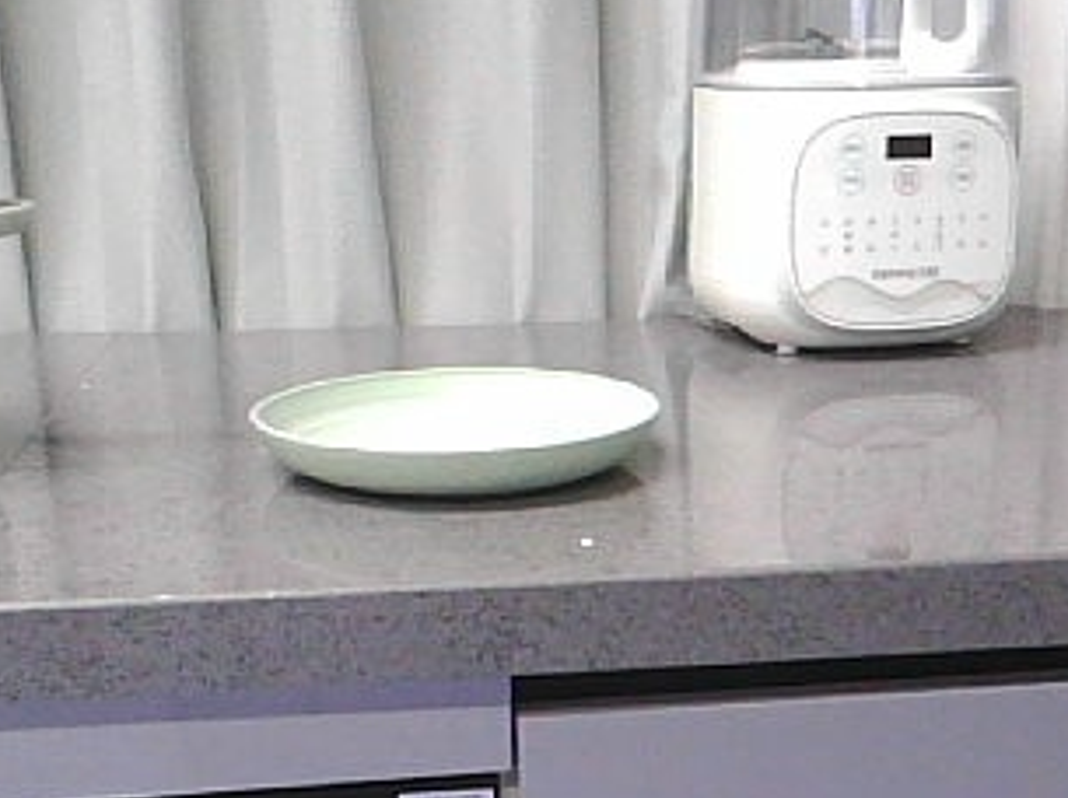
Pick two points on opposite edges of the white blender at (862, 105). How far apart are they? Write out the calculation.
Real size ≈ 20.5 cm
Opposite edges: (695, 105), (1017, 105)
Size in the image = 1017 − 695 = 322 px
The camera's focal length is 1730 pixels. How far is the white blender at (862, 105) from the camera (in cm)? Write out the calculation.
Depth = focal length × real size ÷ size in the image = 1730 × 20.5 ÷ 322 = 110.1 cm
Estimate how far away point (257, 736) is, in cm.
68.8
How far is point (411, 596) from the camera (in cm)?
66.5
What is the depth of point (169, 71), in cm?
116.7
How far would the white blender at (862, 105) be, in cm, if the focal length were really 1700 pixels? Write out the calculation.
Depth = focal length × real size ÷ size in the image = 1700 × 20.5 ÷ 322 = 108.2 cm
